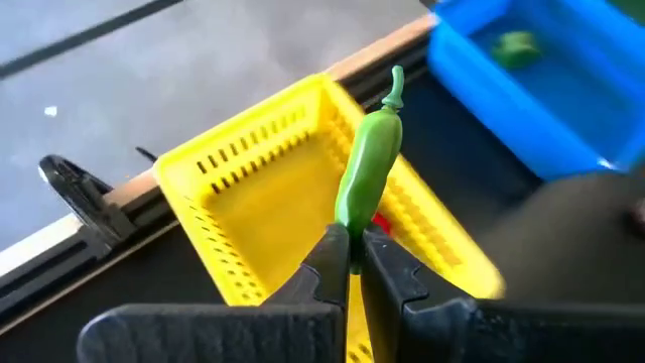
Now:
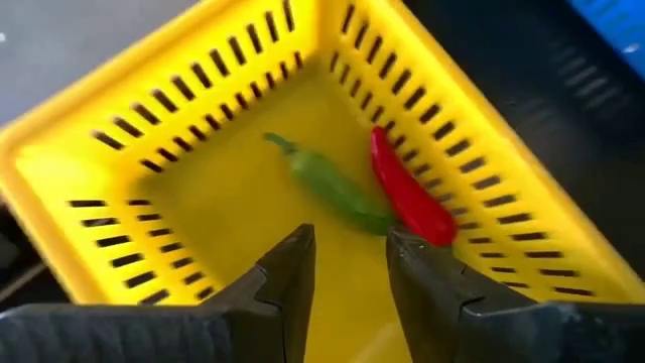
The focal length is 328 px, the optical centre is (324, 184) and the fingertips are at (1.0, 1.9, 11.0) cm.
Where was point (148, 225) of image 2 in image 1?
[211, 221]
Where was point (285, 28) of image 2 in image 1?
[301, 116]
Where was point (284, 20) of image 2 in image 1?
[301, 112]
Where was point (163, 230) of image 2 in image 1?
[217, 225]
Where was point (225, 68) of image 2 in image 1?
[266, 135]
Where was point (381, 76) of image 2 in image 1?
[352, 144]
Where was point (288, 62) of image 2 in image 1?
[301, 135]
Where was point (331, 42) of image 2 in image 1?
[326, 125]
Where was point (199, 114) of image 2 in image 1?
[248, 159]
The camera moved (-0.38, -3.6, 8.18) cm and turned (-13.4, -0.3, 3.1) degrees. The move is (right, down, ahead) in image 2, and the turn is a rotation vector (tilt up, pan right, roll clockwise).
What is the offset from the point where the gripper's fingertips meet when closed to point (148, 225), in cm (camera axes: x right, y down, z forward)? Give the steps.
In image 1: (211, 221)
Lens distortion: small
Corrected for the turn = (211, 221) rotated by (13.4, 0.3, -3.1) degrees = (213, 150)
Disparity in y = 150 − 225 = -75 px
Pixels from centre = 150 − 184 = -34 px
Depth = (focal length × move down − pixels from centre × move ahead) ÷ disparity = (328 × (-3.6) − (-34) × 8.18) ÷ (-75) = (-1180.8 − (-278.12)) ÷ (-75) = -902.68 ÷ (-75) = 12.0 cm
Right of the camera = (x − centre x) × depth ÷ focal length = (148 − 324) × 12.0 ÷ 328 = -6.4 cm
Down from the camera = (y − centre y) × depth ÷ focal length = (225 − 184) × 12.0 ÷ 328 = 1.5 cm
From the fingertips = (right, down, depth) − fingertips = (-6.4, 1.5, 12.0) − (1.0, 1.9, 11.0) = (-7.4, -0.4, 1.0) cm
Would the fingertips close on that exact spot? no
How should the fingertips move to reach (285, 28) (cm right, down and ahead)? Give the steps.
In image 1: (301, 116)
Lens distortion: small
Corrected for the turn = (301, 116) rotated by (13.4, 0.3, -3.1) degrees = (295, 32)
Disparity in x = 295 − 285 = 10 px
Pixels from centre = 295 − 324 = -29 px
Depth = (focal length × move right − pixels from centre × move ahead) ÷ disparity = (328 × (-0.38) − (-29) × 8.18) ÷ 10 = (-124.64 − (-237.22)) ÷ 10 = 112.58 ÷ 10 = 11.3 cm
Right of the camera = (x − centre x) × depth ÷ focal length = (285 − 324) × 11.3 ÷ 328 = -1.3 cm
Down from the camera = (y − centre y) × depth ÷ focal length = (28 − 184) × 11.3 ÷ 328 = -5.4 cm
From the fingertips = (right, down, depth) − fingertips = (-1.3, -5.4, 11.3) − (1.0, 1.9, 11.0) = (-2.3, -7.3, 0.3) cm
Would the fingertips close on that exact spot? no
